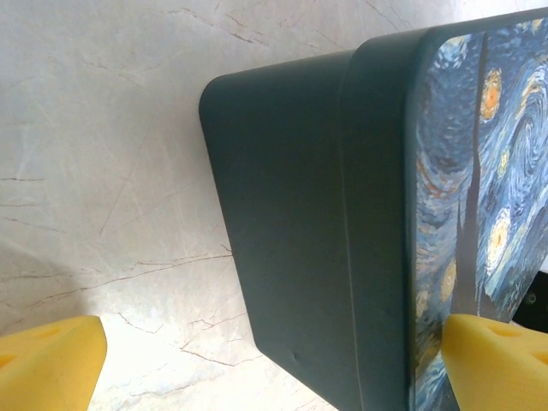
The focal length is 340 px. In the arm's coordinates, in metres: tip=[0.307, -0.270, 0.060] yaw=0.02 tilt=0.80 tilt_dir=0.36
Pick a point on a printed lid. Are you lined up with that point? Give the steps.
Printed lid: at (488, 171)
Where the gripper would land, going straight down: (189, 285)
Offset right in the picture ≈ 0.052 m
Offset up in the picture ≈ 0.043 m
Picture right, in the arm's axes = (cos(yaw), sin(yaw)) = (cos(0.02), sin(0.02)) = (1.000, 0.020)
Picture up, in the arm's axes = (-sin(yaw), cos(yaw)) = (-0.020, 1.000)
Move = offset right · picture right + offset up · picture up = 0.052 · (1.000, 0.020) + 0.043 · (-0.020, 1.000) = (0.051, 0.044) m
Goal = tip + move = (0.307, -0.270) + (0.051, 0.044) = (0.358, -0.226) m
Distance to move = √(0.051² + 0.044²) = 0.067 m
Lined up (within 0.02 m)? 0.067 ≥ 0.02, so no
